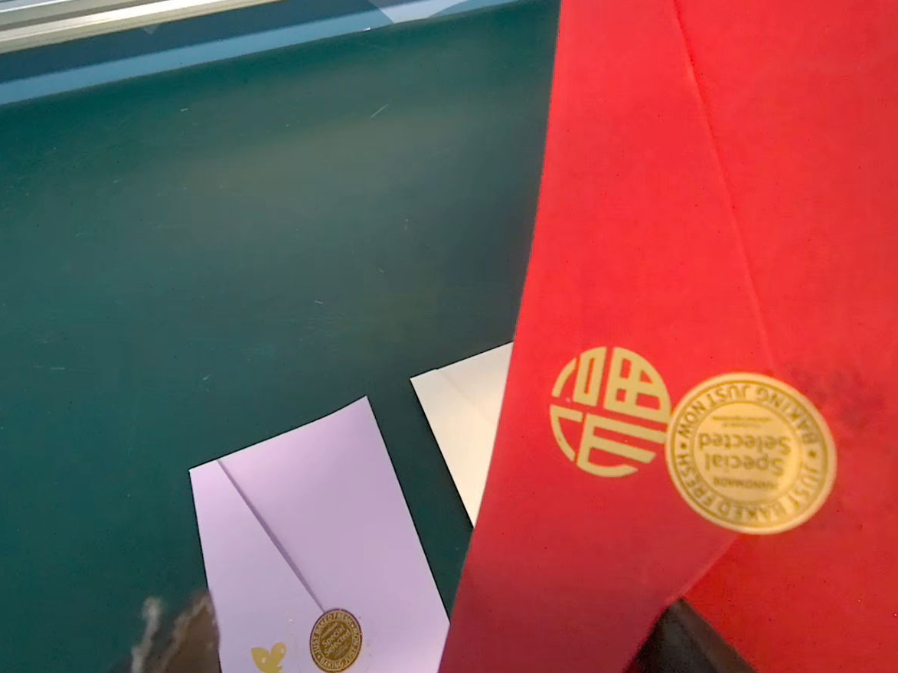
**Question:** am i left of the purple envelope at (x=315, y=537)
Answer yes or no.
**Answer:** No.

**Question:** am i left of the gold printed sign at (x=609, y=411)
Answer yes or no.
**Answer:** Yes.

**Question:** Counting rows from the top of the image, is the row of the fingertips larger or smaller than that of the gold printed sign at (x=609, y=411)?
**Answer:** Larger.

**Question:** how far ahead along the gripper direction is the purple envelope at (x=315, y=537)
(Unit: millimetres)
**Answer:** 131

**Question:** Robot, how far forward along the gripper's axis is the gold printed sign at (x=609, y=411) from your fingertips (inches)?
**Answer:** 0.8

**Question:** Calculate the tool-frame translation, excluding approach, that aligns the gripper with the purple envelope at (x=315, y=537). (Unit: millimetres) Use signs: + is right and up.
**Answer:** (-59, -140)

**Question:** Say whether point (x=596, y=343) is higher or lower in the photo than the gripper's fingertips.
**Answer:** Higher.

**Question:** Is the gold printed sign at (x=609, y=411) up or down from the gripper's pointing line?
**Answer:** up

